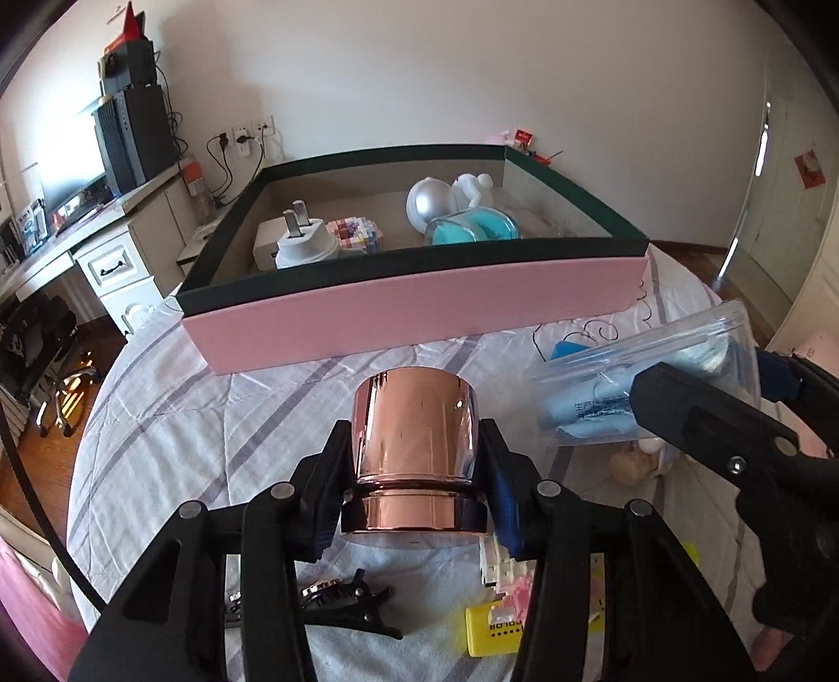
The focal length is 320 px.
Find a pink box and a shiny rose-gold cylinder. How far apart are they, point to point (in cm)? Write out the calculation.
Pink box: pixel (419, 310), depth ≈ 16.4 cm
Shiny rose-gold cylinder: pixel (416, 435), depth ≈ 9.3 cm
Offset in the image plane ≈ 4.5 cm
Depth offset = 16.4 − 9.3 = 7.1 cm
Distance = √(offset in the image plane² + depth offset²) = √(4.5² + 7.1²) = 8.4 cm
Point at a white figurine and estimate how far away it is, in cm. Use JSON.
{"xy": [474, 189], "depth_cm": 22.2}
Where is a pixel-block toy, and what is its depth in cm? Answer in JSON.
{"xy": [356, 236], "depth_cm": 21.9}
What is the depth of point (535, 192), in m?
0.281
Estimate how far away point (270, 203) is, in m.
0.293
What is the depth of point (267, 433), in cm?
14.1
